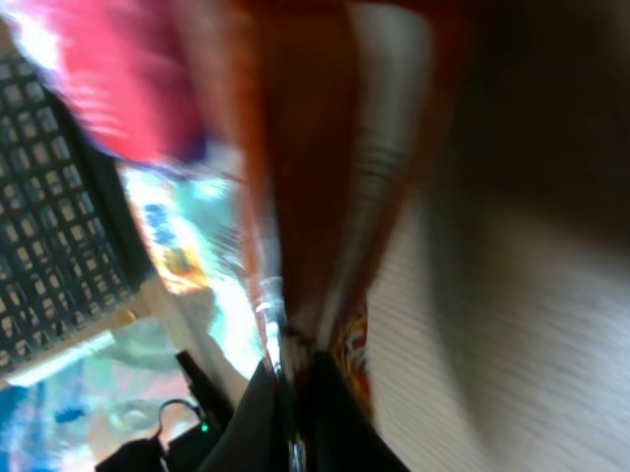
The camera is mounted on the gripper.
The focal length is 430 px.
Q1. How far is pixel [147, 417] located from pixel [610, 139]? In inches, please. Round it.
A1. 49 in.

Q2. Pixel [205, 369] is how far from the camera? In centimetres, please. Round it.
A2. 58 cm.

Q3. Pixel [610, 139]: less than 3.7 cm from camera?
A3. No.

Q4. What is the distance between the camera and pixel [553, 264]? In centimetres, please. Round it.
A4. 9 cm.

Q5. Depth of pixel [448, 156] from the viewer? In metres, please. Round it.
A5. 0.10 m.

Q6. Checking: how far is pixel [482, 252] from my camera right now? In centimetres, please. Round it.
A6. 10 cm.

